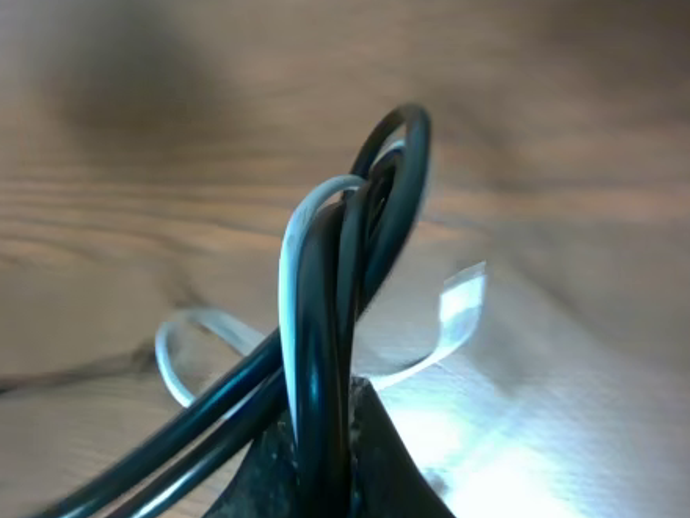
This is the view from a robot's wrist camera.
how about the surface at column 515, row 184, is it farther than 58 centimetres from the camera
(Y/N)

N

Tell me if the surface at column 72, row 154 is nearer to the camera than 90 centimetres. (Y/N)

Y

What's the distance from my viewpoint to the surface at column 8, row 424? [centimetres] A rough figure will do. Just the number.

40

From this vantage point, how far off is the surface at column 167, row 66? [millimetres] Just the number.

334

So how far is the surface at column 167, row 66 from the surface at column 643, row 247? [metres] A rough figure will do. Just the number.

0.30

